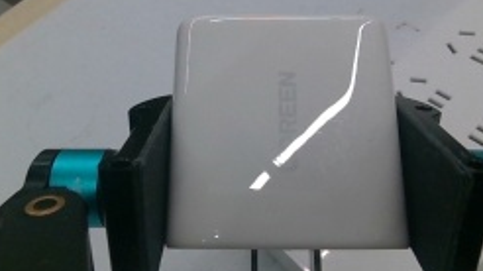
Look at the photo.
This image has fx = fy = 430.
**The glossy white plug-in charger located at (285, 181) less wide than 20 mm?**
no

